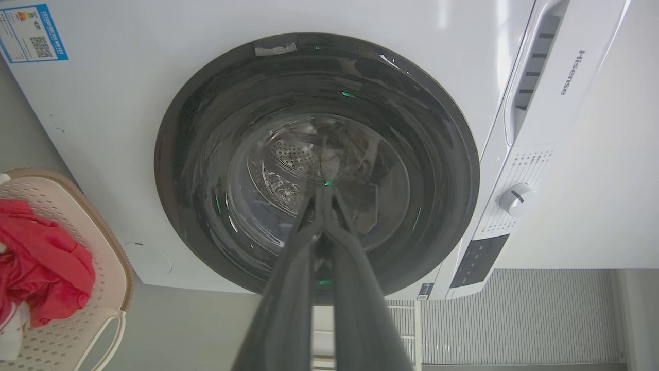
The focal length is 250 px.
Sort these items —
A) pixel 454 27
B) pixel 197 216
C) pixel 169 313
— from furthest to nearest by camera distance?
pixel 169 313, pixel 197 216, pixel 454 27

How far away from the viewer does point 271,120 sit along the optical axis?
0.373 metres

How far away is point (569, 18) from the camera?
297 millimetres

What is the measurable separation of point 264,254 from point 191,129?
28.0cm

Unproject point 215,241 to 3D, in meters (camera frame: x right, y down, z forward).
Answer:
(-0.213, 0.123, 0.475)

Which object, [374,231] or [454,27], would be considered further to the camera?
[374,231]

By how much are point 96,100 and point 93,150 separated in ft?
0.344

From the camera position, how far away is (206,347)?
92.0 cm

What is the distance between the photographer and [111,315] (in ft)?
1.421

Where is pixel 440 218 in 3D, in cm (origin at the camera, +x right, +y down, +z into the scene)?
(18.7, 7.0, 42.5)

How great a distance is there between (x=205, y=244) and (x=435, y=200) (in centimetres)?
42.1

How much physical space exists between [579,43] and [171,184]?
2.045 ft

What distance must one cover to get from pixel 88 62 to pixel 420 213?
568 millimetres

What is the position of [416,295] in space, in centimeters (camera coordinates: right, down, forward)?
(21.4, 29.0, 61.2)

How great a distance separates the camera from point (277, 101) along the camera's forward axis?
1.136ft

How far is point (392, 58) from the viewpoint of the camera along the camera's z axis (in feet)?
1.004

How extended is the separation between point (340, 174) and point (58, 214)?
0.449 meters

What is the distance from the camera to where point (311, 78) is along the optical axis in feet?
1.049

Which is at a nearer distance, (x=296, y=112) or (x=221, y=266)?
(x=296, y=112)

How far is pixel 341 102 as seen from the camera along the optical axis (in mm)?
343

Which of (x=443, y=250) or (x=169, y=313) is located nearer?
(x=443, y=250)

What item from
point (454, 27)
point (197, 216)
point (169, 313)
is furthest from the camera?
point (169, 313)

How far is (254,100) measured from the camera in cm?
34.2
